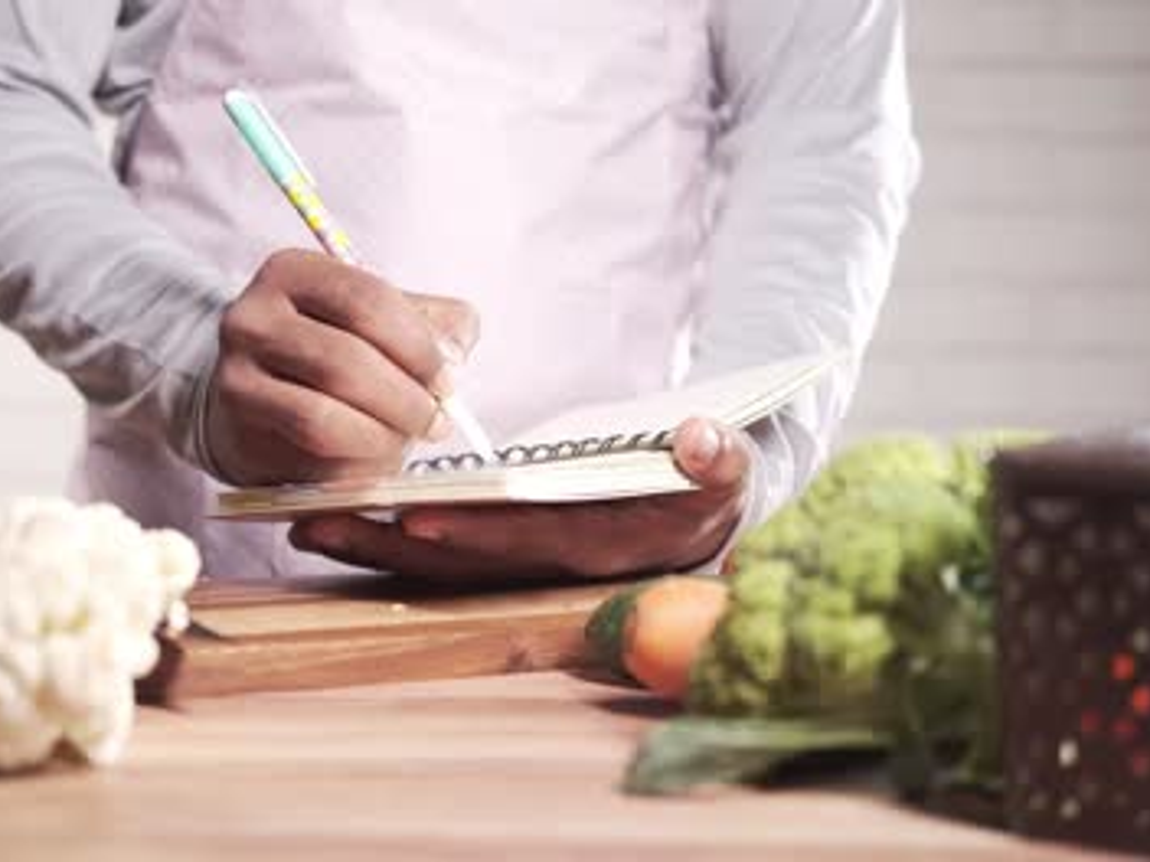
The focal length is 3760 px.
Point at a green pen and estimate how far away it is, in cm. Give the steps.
Position in the image: (328, 226)
Opposite edges: (230, 93), (498, 462)
Apparent span = √((498 − 230)² + (462 − 93)²) = 456 px
True span ≈ 15.5 cm
Distance = focal length × true span ÷ apparent span = 3760 × 15.5 ÷ 456 = 127.8 cm
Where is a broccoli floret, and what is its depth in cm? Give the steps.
Position in the image: (837, 582)
Opposite edges: (723, 713), (945, 452)
Apparent span = √((945 − 723)² + (713 − 452)²) = 343 px
True span ≈ 8.6 cm
Distance = focal length × true span ÷ apparent span = 3760 × 8.6 ÷ 343 = 94.3 cm
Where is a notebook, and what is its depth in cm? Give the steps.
Position in the image: (553, 452)
Opposite edges: (220, 517), (841, 354)
Apparent span = √((841 − 220)² + (517 − 354)²) = 642 px
True span ≈ 20.1 cm
Distance = focal length × true span ÷ apparent span = 3760 × 20.1 ÷ 642 = 117.7 cm
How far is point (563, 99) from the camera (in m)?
1.56
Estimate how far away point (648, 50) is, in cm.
158.5
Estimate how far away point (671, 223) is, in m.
1.59
